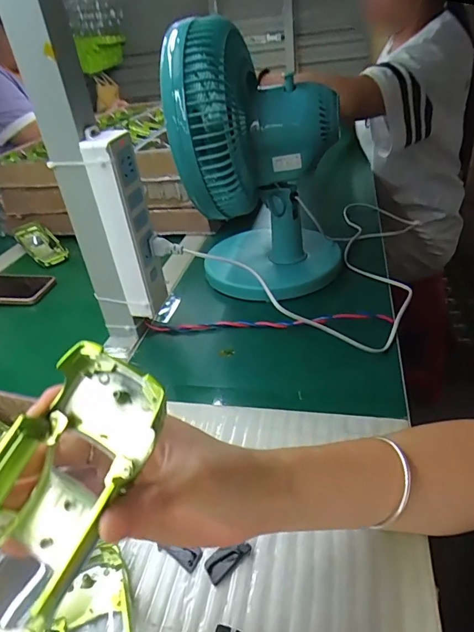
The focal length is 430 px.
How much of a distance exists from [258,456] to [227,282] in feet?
1.216

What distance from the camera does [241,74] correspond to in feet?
1.616

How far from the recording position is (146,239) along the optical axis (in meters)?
0.472

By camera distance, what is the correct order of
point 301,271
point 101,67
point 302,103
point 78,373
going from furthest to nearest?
point 101,67
point 301,271
point 302,103
point 78,373

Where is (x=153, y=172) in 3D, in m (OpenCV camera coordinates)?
(-0.148, -0.253, 0.757)

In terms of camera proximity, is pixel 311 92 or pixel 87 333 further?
pixel 87 333

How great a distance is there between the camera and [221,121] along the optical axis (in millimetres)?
464

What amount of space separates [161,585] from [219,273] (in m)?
0.391

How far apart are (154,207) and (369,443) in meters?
0.620

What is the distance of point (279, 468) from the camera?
0.235 m

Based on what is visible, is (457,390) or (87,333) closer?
(87,333)

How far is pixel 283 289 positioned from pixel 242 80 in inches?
9.94

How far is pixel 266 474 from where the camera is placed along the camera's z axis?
0.738ft

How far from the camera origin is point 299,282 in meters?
0.569

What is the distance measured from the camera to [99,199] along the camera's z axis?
42.7 centimetres

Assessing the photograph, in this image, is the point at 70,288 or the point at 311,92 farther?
the point at 70,288

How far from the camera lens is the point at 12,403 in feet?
1.303

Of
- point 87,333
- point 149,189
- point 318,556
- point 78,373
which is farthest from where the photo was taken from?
point 87,333

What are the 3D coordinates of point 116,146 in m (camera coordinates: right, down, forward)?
(-0.113, -0.159, 0.403)

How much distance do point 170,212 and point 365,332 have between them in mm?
459

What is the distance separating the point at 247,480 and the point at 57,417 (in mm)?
96

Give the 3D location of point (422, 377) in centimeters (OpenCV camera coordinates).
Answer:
(59.6, 19.8, 137.8)

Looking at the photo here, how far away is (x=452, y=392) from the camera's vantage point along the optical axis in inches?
55.63
